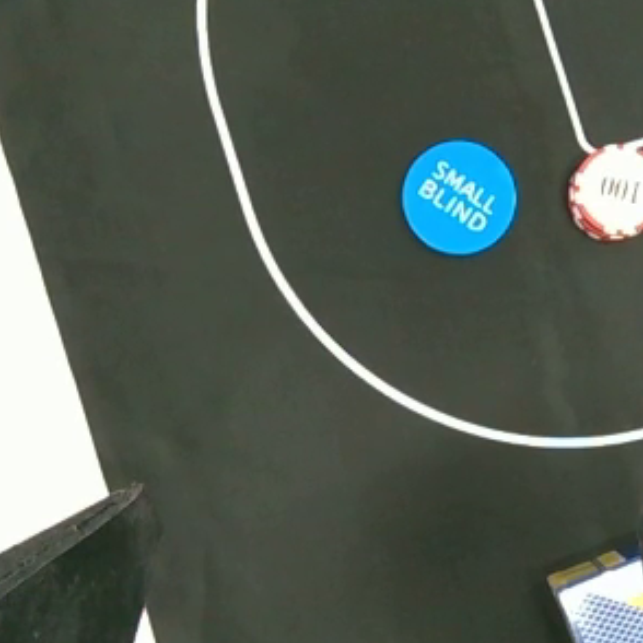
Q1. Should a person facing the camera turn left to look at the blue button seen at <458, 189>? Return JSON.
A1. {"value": "yes"}

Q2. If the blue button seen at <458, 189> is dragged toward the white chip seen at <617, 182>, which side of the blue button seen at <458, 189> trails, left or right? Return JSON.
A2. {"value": "left"}

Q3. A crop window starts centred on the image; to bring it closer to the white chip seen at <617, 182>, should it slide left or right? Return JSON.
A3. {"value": "right"}

